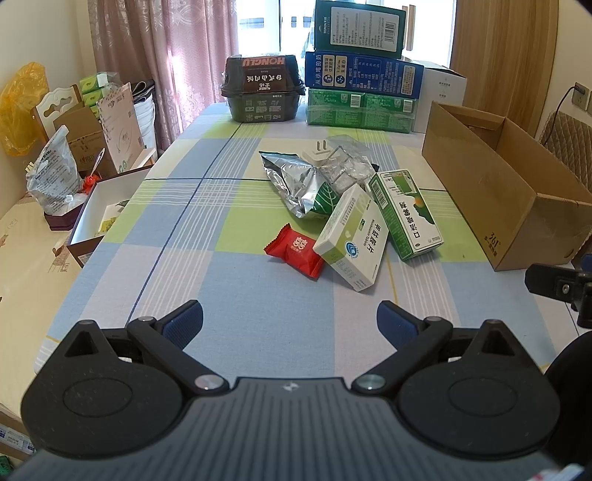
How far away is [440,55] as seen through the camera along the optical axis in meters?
0.645

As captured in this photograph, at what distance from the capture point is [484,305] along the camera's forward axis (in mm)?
257

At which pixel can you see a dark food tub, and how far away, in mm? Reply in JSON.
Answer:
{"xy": [261, 89], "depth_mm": 557}

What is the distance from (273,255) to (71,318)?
261mm

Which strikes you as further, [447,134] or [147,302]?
[447,134]

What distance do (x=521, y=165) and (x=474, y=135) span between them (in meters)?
0.227

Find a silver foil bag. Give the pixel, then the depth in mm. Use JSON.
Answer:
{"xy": [296, 181], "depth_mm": 385}

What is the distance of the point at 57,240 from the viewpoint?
71.0cm

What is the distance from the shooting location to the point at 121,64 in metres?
1.270

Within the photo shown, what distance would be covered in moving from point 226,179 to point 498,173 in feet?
1.363

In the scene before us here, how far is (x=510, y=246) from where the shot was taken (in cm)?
26.1

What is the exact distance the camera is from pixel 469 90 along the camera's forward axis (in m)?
0.652

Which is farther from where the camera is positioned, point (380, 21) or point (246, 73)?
point (246, 73)

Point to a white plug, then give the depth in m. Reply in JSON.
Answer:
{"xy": [318, 152], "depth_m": 0.455}

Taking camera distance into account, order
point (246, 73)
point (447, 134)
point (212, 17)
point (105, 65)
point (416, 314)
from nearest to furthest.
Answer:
point (416, 314)
point (447, 134)
point (246, 73)
point (212, 17)
point (105, 65)

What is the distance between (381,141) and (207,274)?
47.1cm

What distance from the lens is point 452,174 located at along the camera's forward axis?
402 millimetres

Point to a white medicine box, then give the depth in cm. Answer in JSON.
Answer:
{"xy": [352, 239], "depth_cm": 27.7}

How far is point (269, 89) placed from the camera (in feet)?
1.833

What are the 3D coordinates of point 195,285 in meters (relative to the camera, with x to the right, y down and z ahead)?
(-0.105, 0.055, 0.288)

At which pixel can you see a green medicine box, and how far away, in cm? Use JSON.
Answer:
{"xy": [405, 213], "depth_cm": 30.7}

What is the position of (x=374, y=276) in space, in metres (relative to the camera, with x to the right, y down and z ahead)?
(0.087, 0.042, 0.273)

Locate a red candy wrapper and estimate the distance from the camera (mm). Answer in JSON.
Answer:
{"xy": [294, 252], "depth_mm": 299}
